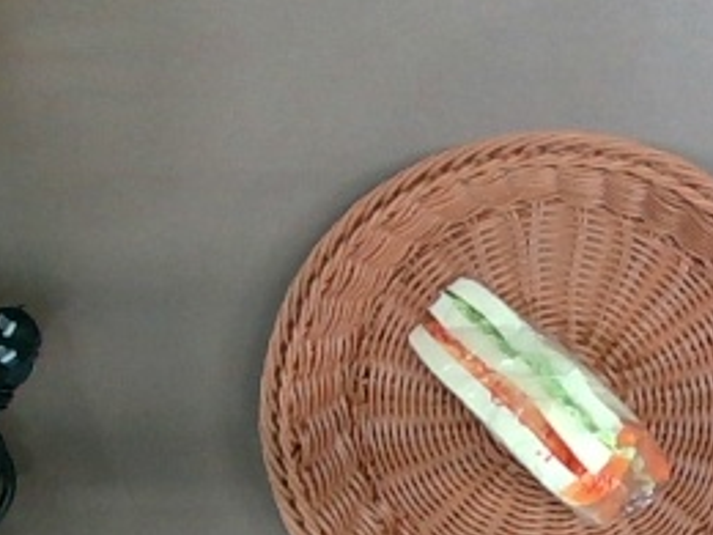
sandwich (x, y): (536, 396)
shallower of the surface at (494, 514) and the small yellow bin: Not in view
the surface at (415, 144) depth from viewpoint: 56.6 centimetres
